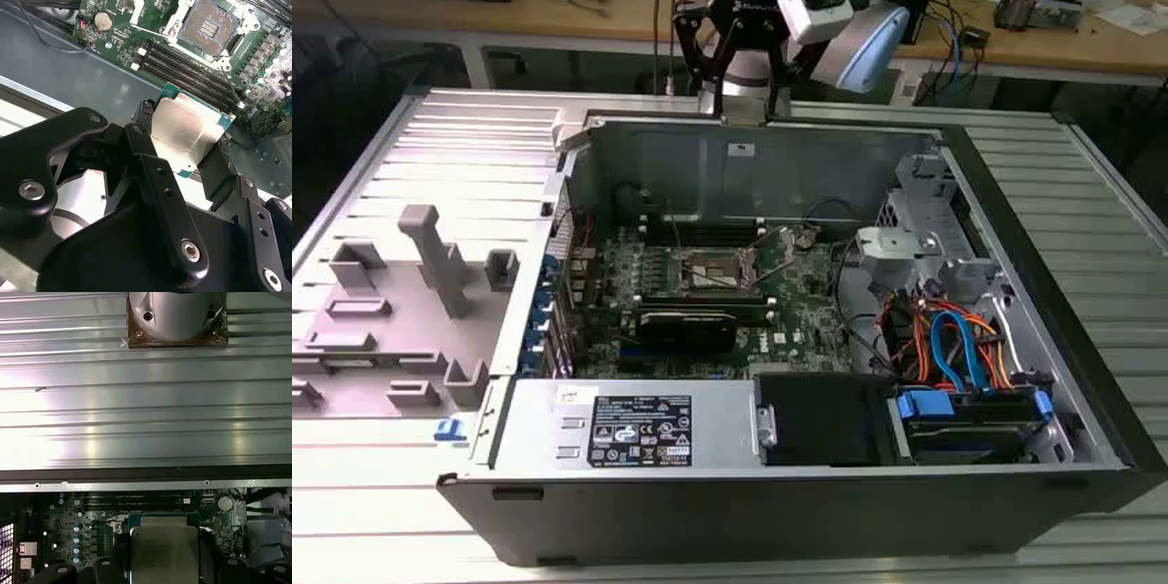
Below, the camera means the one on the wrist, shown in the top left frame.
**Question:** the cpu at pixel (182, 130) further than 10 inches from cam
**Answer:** No

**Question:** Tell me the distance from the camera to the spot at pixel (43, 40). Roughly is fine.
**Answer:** 11 inches

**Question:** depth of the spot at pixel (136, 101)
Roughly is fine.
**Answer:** 11 inches

